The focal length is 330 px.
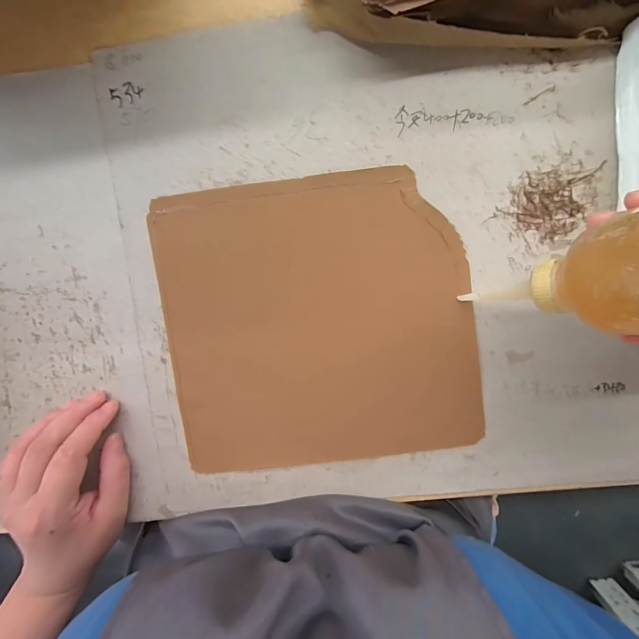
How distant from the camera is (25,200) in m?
0.26

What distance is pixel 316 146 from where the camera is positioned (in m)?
0.24

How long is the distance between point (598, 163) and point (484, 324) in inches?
5.43

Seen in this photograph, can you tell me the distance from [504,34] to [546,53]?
34mm

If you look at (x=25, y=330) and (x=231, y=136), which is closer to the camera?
(x=231, y=136)

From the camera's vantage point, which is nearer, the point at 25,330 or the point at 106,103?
the point at 106,103

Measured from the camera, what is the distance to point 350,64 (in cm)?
23.4

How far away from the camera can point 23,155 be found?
261 mm

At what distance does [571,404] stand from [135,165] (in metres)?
0.38

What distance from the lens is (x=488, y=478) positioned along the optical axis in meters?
0.26

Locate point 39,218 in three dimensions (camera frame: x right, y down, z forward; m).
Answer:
(-0.223, -0.080, 0.263)

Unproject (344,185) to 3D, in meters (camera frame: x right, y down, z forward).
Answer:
(0.019, -0.100, 0.246)

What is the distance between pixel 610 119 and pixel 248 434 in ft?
1.15

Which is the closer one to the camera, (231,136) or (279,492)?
(231,136)

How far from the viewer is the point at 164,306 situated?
261 mm

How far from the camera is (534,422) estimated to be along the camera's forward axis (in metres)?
0.26

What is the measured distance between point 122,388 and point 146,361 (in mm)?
34

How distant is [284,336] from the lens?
25.7 cm

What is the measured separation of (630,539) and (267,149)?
1.54 metres

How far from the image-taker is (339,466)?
26.6cm

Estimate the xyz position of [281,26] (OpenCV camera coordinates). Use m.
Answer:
(-0.027, -0.210, 0.235)
